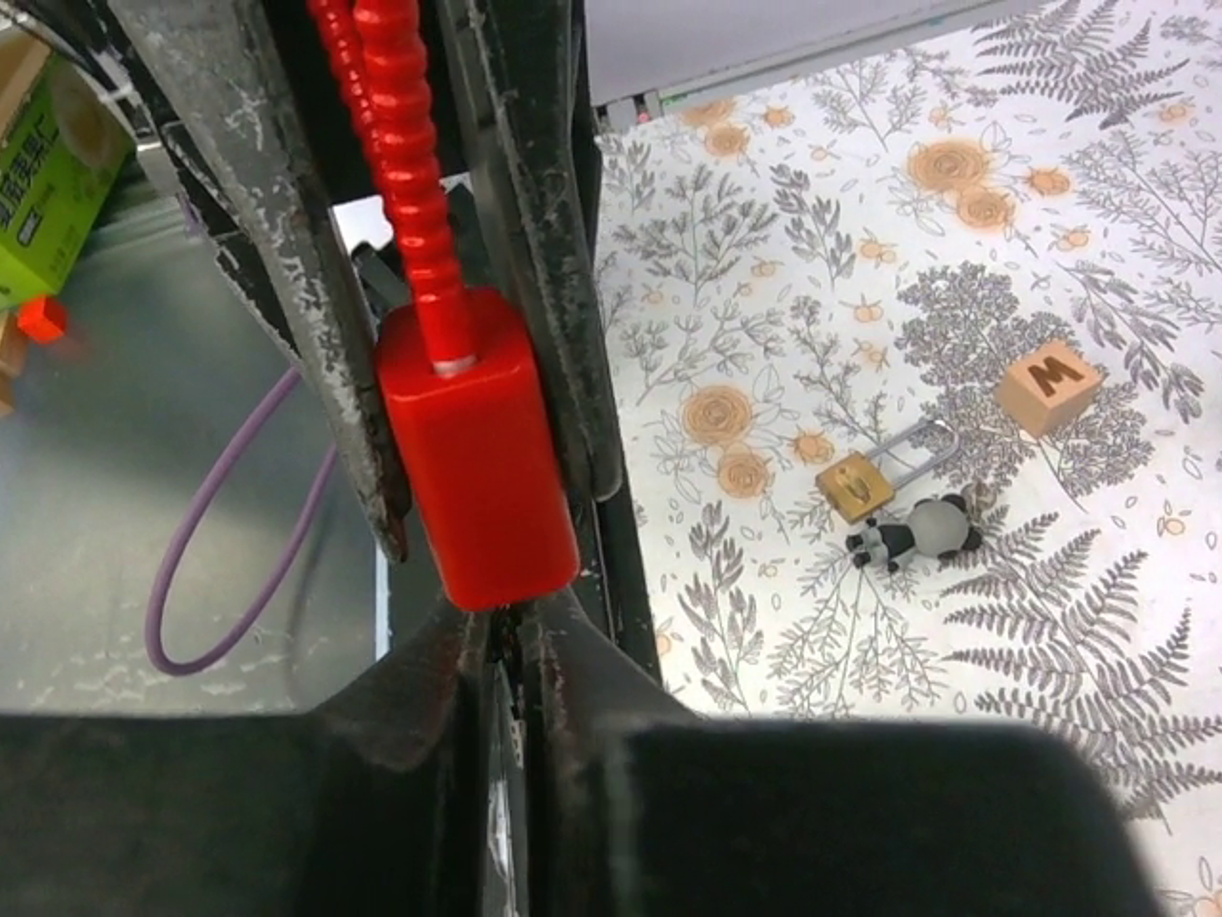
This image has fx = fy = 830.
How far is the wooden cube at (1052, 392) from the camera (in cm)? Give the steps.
Actual size ~ 3.7 cm
Edges: (1020, 359), (1076, 416)
Size in the image = sqrt((1076 - 1020)**2 + (416 - 359)**2) = 80 px
Distance from the camera = focal length * actual size / size in the image = 830 * 3.7 / 80 = 38.4 cm
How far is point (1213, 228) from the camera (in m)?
0.435
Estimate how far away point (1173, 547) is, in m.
0.368
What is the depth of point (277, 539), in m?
0.512
